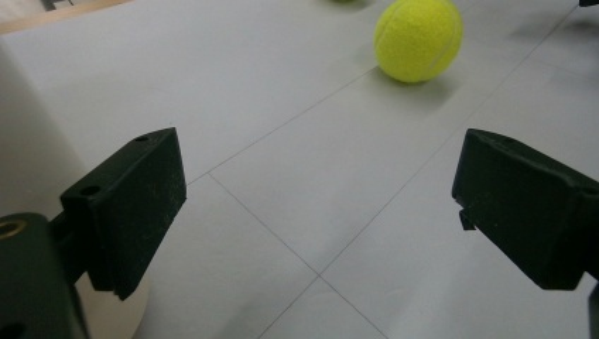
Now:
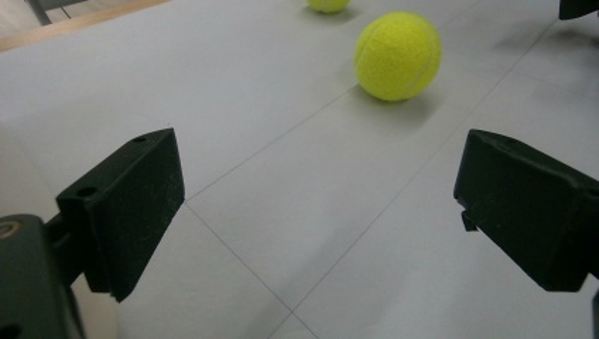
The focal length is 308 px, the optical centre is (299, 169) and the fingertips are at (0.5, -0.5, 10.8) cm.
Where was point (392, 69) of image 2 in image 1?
[414, 47]
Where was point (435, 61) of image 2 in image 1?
[457, 41]
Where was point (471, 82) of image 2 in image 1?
[488, 68]
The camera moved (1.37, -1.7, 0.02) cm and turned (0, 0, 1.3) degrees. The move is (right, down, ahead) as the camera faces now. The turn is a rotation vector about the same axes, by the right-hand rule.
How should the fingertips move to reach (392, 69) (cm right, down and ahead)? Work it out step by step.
Match in image 1: (414, 47)
Lens distortion: small
Corrected for the turn = (414, 47) rotated by (0, 0, -1.3) degrees = (411, 44)
Shift in y = 44 − 69 = -25 px
Pixels from centre = 44 − 169 = -125 px
Depth = (focal length × move down − pixels from centre × move ahead) ÷ shift = (308 × (-1.7) − (-125) × 0.02) ÷ (-25) = (-523.6 − (-2.5)) ÷ (-25) = -521.1 ÷ (-25) = 20.8 cm
Right of the camera = (x − centre x) × depth ÷ focal length = (392 − 299) × 20.8 ÷ 308 = 6.3 cm
Down from the camera = (y − centre y) × depth ÷ focal length = (69 − 169) × 20.8 ÷ 308 = -6.8 cm
From the fingertips = (right, down, depth) − fingertips = (6.3, -6.8, 20.8) − (0.5, -0.5, 10.8) = (5.8, -6.3, 10.0) cm
Would closing now pinch that exact spot? no
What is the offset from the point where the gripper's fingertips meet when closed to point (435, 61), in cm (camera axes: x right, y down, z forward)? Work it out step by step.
Match in image 1: (457, 41)
Lens distortion: small
Corrected for the turn = (457, 41) rotated by (0, 0, -1.3) degrees = (454, 37)
Shift in y = 37 − 61 = -24 px
Pixels from centre = 37 − 169 = -132 px
Depth = (focal length × move down − pixels from centre × move ahead) ÷ shift = (308 × (-1.7) − (-132) × 0.02) ÷ (-24) = (-523.6 − (-2.64)) ÷ (-24) = -520.96 ÷ (-24) = 21.7 cm
Right of the camera = (x − centre x) × depth ÷ focal length = (435 − 299) × 21.7 ÷ 308 = 9.6 cm
Down from the camera = (y − centre y) × depth ÷ focal length = (61 − 169) × 21.7 ÷ 308 = -7.6 cm
From the fingertips = (right, down, depth) − fingertips = (9.6, -7.6, 21.7) − (0.5, -0.5, 10.8) = (9.1, -7.1, 10.9) cm
Would closing now pinch that exact spot? no
